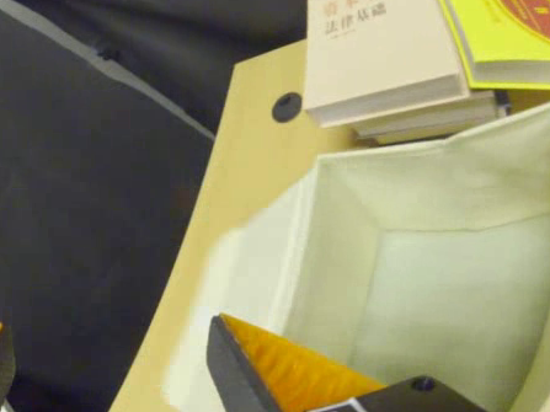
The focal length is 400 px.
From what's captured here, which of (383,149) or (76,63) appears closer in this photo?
(383,149)

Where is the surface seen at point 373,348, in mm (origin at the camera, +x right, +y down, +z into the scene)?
(108, 153, 365)

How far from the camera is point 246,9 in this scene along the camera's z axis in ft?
2.134

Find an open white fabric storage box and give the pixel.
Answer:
(448,257)

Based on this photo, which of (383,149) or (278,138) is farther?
(278,138)

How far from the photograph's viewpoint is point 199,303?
538mm

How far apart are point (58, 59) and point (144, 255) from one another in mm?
567

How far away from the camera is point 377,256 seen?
399 millimetres

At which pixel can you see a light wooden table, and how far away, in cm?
(239, 159), 64.8 cm

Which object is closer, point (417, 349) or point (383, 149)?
point (383, 149)

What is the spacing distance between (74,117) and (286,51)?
469 millimetres

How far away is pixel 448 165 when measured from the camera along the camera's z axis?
26.3 centimetres

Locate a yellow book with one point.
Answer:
(540,23)

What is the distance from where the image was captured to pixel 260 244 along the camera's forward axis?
21.02 inches

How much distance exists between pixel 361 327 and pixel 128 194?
672mm

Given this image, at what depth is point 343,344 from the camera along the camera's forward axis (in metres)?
0.352

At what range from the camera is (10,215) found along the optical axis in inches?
28.45

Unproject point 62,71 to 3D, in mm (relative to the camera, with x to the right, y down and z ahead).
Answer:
(-427, -328, 713)

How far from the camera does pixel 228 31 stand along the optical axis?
712 millimetres

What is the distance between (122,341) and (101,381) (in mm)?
157
